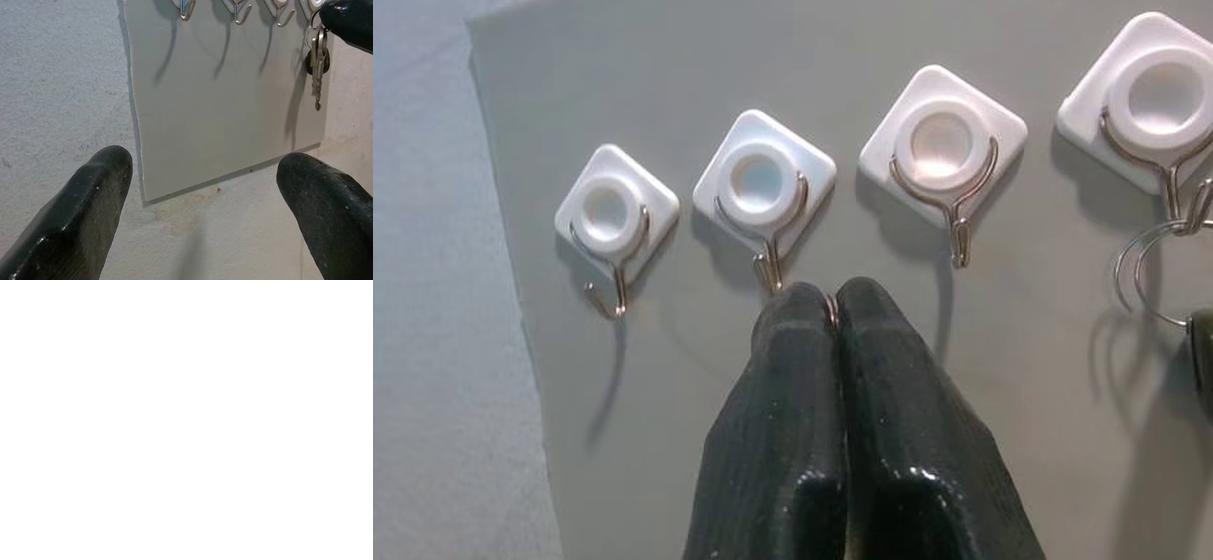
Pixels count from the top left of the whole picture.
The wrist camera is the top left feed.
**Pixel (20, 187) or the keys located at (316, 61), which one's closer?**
Pixel (20, 187).

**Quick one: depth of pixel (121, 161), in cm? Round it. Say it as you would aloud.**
Nine centimetres.

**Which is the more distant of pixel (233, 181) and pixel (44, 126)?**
Pixel (233, 181).

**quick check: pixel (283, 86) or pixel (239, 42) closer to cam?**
Pixel (239, 42).

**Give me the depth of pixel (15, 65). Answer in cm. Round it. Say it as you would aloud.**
Sixteen centimetres.

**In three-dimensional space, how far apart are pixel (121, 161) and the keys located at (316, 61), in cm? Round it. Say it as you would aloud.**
Twenty centimetres.

